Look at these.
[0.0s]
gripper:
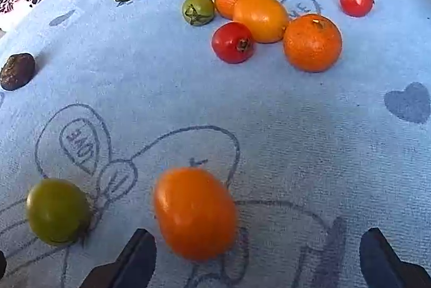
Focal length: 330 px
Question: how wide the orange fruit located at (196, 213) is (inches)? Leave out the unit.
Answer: 1.3

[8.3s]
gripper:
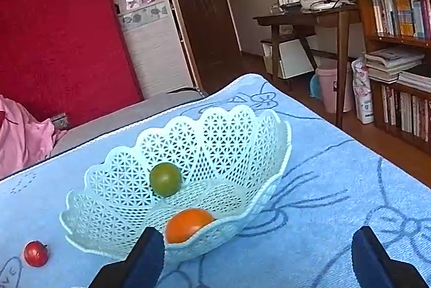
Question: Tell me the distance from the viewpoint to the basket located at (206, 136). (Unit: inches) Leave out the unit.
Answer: 14.1

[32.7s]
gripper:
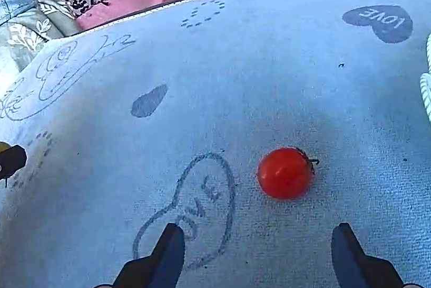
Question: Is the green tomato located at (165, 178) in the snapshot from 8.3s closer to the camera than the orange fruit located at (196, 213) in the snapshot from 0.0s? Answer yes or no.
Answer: No.

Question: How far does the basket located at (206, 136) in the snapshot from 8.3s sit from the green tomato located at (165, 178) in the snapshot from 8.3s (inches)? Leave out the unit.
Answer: 2.8

